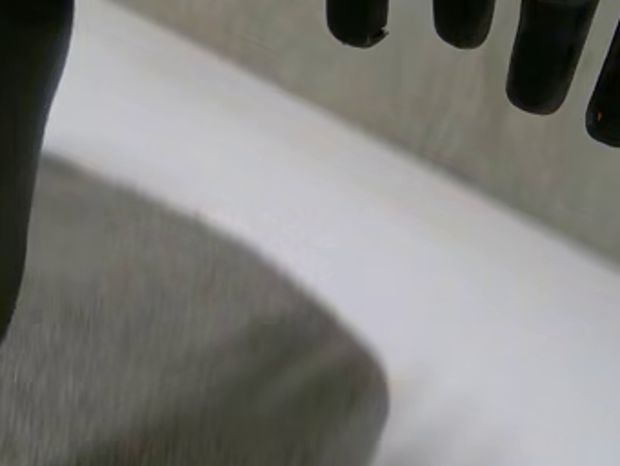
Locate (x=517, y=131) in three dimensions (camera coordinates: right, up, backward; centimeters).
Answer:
(19.8, 9.6, -68.9)

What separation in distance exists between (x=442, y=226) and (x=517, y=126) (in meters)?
0.170

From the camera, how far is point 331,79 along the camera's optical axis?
31.47 inches

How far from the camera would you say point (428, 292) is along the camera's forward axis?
1.505 ft

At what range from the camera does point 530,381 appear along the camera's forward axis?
39.1 centimetres

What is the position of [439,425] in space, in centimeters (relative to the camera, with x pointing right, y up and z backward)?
(5.9, -8.8, -32.1)

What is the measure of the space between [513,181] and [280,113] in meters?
0.234

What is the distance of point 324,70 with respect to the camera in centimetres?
80.0

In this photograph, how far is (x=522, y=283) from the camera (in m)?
0.525

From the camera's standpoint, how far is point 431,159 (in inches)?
29.11

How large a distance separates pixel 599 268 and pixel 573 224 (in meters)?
0.052

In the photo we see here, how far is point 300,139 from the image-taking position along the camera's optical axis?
2.011 ft

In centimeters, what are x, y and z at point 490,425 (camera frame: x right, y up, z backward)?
(8.5, -9.1, -33.2)

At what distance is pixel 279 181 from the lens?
508 millimetres

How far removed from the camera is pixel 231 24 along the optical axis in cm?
78.2
